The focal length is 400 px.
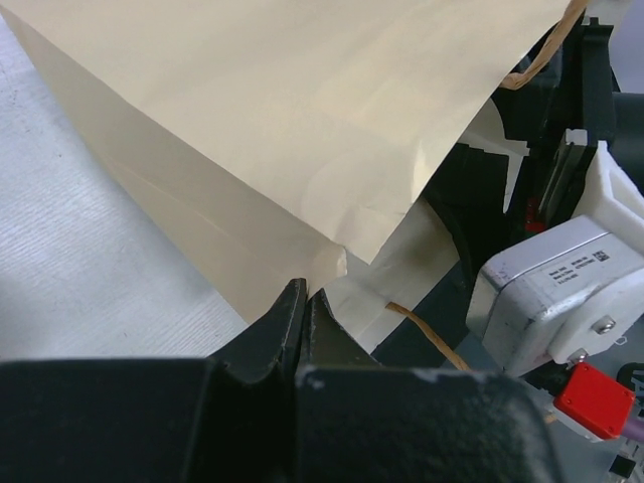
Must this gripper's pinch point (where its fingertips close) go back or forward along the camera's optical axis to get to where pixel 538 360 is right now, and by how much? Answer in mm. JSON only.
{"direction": "back", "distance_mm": 30}

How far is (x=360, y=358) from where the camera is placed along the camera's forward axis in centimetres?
7.9

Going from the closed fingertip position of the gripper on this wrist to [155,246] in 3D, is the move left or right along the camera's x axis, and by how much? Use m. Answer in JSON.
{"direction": "left", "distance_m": 0.133}

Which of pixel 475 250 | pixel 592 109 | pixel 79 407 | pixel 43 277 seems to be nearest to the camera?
pixel 79 407

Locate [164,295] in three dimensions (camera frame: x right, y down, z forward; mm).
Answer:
(-131, 42, 333)

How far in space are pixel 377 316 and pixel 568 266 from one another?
0.333m

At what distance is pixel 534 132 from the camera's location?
0.167 meters

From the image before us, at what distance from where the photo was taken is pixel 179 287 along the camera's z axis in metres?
0.339

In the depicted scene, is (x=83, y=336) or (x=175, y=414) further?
(x=83, y=336)

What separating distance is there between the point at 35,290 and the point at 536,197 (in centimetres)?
33.4

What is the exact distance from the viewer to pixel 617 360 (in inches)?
24.90

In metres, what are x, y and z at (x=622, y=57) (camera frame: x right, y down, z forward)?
(0.488, -0.303, 0.631)

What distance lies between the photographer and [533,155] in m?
0.182

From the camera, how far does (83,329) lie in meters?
0.305

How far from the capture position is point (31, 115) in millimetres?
295

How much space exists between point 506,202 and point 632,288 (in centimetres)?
12.3

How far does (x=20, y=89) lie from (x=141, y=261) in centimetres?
15.4

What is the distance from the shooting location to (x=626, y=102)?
0.155 m

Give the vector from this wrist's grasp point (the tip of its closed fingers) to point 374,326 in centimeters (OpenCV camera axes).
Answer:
(6.4, 7.0, 28.0)

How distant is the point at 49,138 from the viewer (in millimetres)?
300

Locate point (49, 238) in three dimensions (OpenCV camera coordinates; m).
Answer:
(-0.205, -0.005, 0.297)

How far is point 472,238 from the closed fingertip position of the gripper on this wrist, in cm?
10.6

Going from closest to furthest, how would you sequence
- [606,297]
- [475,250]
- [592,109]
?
[606,297] → [592,109] → [475,250]

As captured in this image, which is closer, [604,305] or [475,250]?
[604,305]

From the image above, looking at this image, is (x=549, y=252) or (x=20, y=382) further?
(x=549, y=252)

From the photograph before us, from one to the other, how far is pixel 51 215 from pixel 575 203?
336 mm

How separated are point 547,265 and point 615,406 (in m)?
0.058
